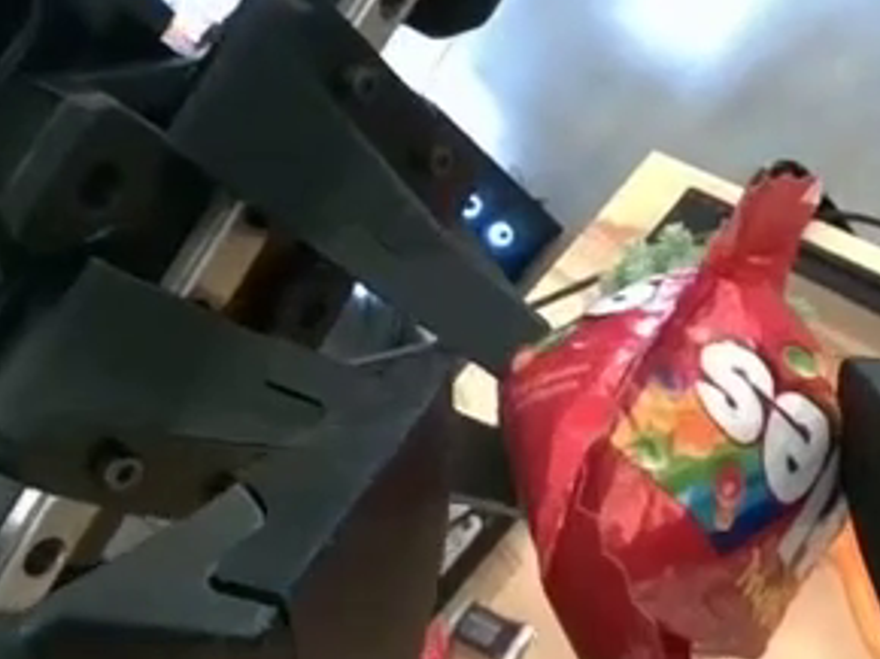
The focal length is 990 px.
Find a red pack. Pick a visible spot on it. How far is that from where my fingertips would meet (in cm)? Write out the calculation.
Where the fingertips would meet: pixel (674, 411), depth ~ 10.9 cm
Red pack: pixel (666, 402), depth ~ 10.2 cm
Ahead = object depth - fingertip depth = 10.2 - 10.9 = -0.7 cm
Right of the fingertips ~ -0.2 cm
Down from the fingertips ~ -0.2 cm
Total distance = sqrt(ahead**2 + right**2 + down**2) = sqrt((-0.7)**2 + (-0.2)**2 + (-0.2)**2) = 0.8 cm
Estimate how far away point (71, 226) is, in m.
0.133
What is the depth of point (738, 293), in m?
0.109
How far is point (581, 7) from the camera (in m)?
3.384
